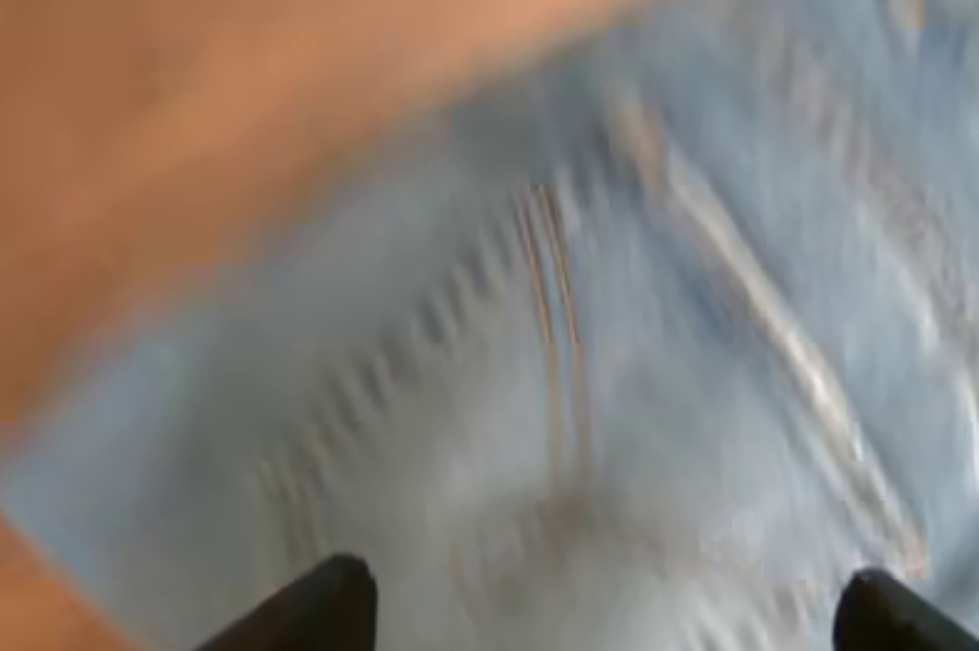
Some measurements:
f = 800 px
Query: How far would the fingers have to move in a straight line to touch the denim seen at <765, 311> (meters)?
Result: 0.160
